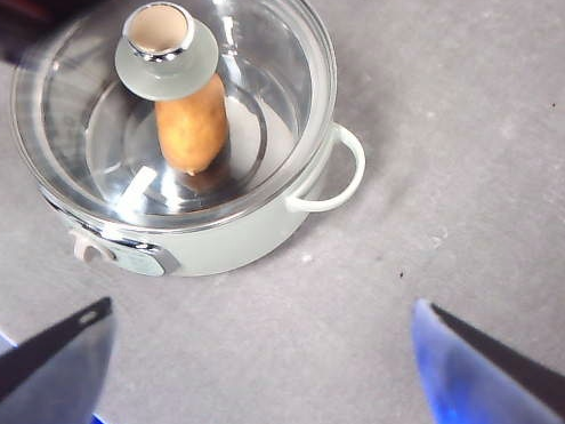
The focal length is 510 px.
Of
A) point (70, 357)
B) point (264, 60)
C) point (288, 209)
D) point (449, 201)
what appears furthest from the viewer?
point (449, 201)

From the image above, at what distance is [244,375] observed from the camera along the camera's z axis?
441mm

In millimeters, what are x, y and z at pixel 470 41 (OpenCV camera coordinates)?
(199, -181, 555)

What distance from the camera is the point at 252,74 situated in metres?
0.464

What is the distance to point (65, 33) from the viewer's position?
392 millimetres

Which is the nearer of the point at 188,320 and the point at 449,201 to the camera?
the point at 188,320

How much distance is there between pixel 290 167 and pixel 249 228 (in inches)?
2.08

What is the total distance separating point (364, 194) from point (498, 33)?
0.237m

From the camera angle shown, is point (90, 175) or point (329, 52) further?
point (90, 175)

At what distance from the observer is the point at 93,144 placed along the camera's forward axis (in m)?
0.452

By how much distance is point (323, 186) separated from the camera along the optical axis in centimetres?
49.7

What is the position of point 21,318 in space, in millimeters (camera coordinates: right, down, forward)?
(-235, 95, 457)

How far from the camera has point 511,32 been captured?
55.9 cm

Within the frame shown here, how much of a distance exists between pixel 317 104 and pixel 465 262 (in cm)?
21.0

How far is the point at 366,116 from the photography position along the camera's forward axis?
526 mm

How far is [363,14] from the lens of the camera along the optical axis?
22.37 inches

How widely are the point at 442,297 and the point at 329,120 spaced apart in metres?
0.202

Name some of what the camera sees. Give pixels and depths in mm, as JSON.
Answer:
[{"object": "pot", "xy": [223, 240], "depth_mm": 372}, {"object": "orange-brown potato", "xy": [193, 122], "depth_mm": 405}, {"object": "knob", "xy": [159, 47], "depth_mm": 324}, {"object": "lid", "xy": [267, 41], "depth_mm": 429}]
